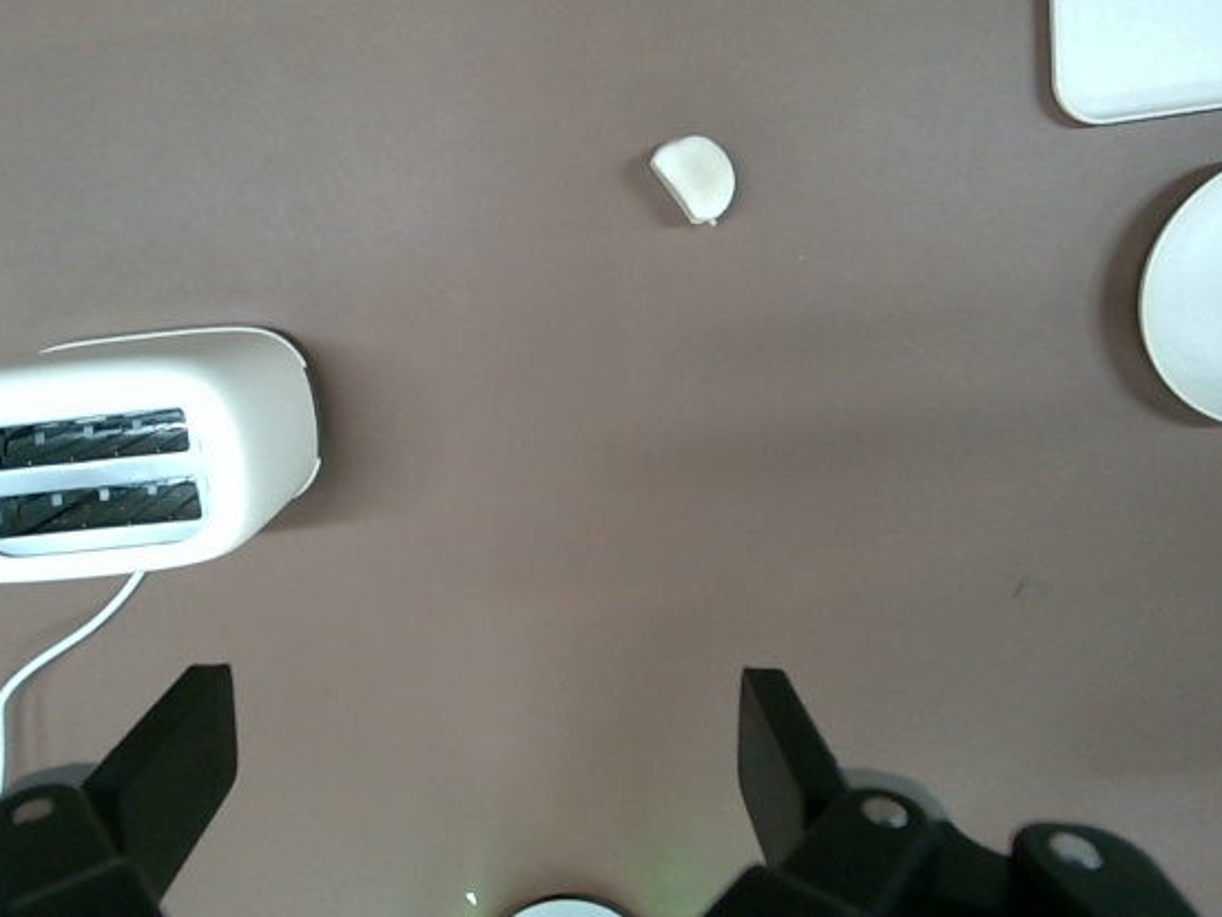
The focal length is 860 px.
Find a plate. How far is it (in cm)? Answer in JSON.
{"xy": [1189, 295], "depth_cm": 62.4}
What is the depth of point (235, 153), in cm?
61.5
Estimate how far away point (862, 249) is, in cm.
62.5
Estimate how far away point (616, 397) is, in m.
0.644
